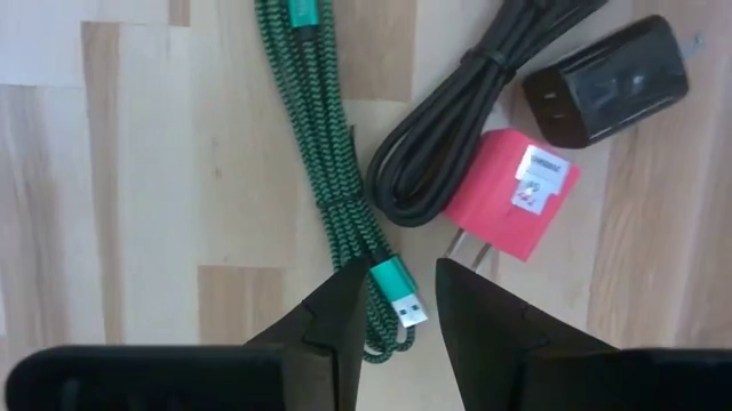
Relative to the jaws and in their own frame, the black charger is 7.0 cm to the right, 5.2 cm up and 3.5 cm forward.
In this camera frame, the fingers aim at the red-pink charger block once they move up.
Only counting the approach direction, the red-pink charger block is forward of the fingertip plane by 2.6 cm.
Relative to the gripper, the red-pink charger block is on the right.
